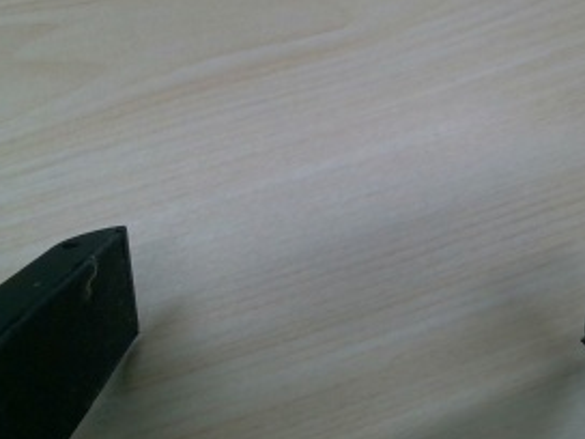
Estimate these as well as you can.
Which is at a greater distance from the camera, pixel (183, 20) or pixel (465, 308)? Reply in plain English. Pixel (183, 20), by depth.
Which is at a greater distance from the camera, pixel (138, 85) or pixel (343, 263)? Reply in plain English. Pixel (138, 85), by depth.
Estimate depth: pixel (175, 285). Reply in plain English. About 11.1 cm from the camera.
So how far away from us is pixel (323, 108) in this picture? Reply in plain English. I'd estimate 12.6 cm.
